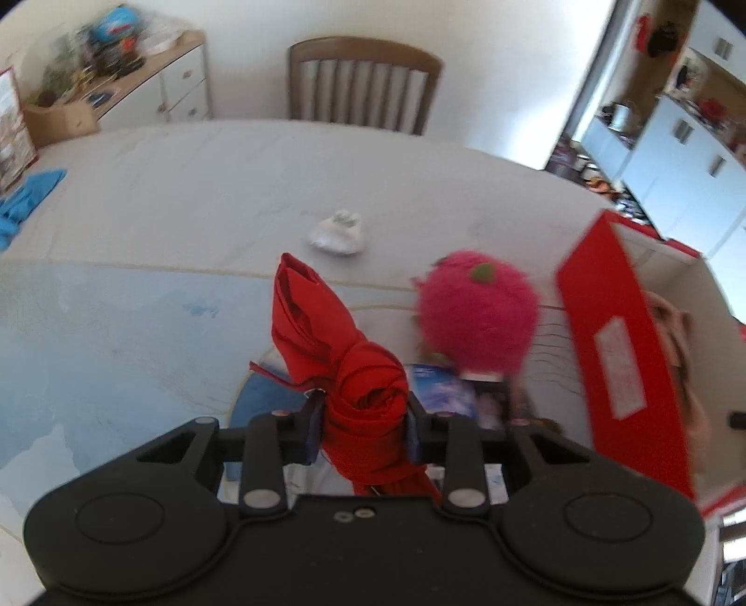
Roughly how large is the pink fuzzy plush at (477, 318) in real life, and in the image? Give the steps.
True span ≈ 7.8 cm
Edges: (474, 371), (481, 253)
Apparent span = √((481 - 474)² + (371 - 253)²) = 118 px
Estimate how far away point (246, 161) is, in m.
0.390
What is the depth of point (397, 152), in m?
0.436
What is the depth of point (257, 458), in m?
0.073
